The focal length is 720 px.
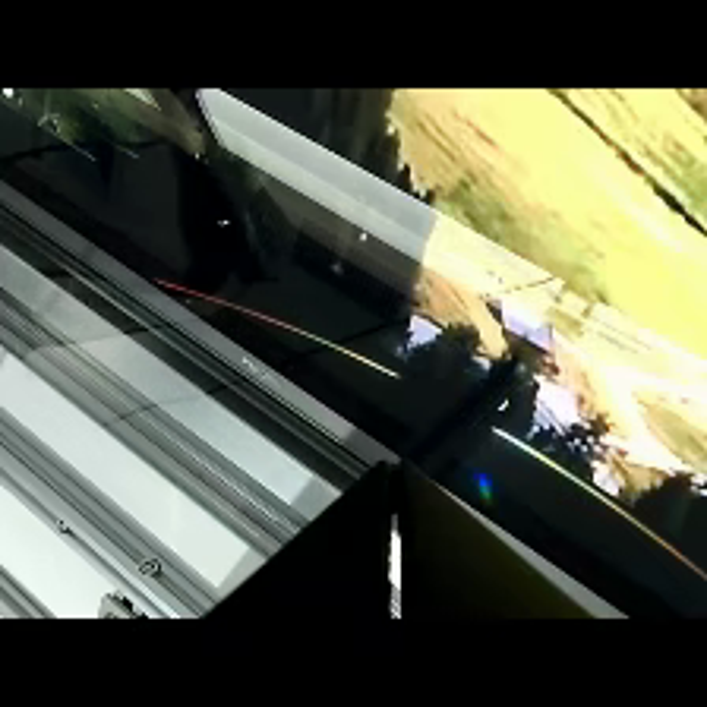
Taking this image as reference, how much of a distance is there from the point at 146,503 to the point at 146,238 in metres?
0.116

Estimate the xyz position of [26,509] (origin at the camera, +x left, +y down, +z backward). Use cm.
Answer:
(14.1, 5.9, -36.4)

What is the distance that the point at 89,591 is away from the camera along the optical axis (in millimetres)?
360

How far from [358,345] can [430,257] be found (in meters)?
0.041

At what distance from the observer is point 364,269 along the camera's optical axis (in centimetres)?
23.9

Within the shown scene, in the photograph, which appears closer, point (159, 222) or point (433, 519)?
point (433, 519)

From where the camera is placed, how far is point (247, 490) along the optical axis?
0.935 feet

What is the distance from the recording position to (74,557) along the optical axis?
357 millimetres

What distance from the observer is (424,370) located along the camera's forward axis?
241mm

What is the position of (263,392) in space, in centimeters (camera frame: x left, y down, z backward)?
(1.6, 0.0, -26.8)

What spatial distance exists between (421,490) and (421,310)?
10.0 centimetres

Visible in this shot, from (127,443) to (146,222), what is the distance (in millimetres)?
95

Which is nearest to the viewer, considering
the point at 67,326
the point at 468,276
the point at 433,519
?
the point at 433,519

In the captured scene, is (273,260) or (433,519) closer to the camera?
(433,519)

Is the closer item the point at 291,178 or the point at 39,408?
the point at 291,178

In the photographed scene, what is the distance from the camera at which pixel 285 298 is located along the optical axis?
0.257 metres

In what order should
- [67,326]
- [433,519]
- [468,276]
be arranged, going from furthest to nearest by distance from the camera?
[67,326], [468,276], [433,519]

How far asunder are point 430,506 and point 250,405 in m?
0.142

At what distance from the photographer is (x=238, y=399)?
27.4 centimetres

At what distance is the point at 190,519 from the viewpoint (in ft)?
1.007

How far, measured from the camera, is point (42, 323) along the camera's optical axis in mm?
314

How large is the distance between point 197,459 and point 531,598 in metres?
0.204

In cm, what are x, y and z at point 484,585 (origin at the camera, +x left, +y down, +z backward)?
(-2.6, 2.9, -10.7)
